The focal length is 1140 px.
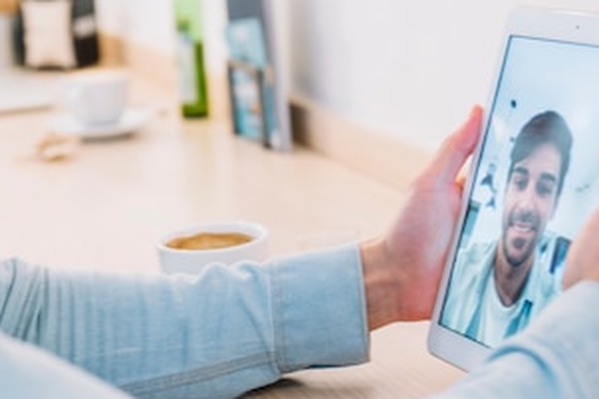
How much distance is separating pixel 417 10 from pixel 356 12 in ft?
0.52

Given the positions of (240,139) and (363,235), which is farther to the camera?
(240,139)

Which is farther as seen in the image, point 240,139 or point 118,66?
point 118,66

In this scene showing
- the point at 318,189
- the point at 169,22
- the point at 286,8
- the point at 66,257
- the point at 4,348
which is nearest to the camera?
the point at 4,348

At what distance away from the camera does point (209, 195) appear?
144 cm

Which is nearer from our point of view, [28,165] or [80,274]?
[80,274]

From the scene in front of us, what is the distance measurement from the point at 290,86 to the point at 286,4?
0.40 ft

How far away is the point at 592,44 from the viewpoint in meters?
0.83

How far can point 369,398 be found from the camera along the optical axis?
2.89ft

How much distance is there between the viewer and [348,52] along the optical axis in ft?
5.14

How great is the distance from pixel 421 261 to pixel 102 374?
27 cm

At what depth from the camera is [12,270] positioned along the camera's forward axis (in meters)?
0.92

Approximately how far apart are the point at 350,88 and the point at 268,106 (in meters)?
0.14

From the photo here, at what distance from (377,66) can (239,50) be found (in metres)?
0.29

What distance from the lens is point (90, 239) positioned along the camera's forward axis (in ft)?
4.22

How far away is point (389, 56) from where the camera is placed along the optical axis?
1468mm

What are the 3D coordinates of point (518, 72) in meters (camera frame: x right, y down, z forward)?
(0.17, -0.10, 0.90)

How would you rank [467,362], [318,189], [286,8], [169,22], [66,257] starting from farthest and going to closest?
[169,22] → [286,8] → [318,189] → [66,257] → [467,362]

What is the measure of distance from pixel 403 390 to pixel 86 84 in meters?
0.99

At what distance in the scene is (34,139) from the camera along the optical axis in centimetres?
179

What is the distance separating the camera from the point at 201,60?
73.8 inches

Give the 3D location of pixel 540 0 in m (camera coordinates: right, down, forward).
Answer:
(0.25, -0.20, 1.17)

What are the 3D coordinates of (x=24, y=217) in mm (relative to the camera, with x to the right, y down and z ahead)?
(-330, 21, 1383)
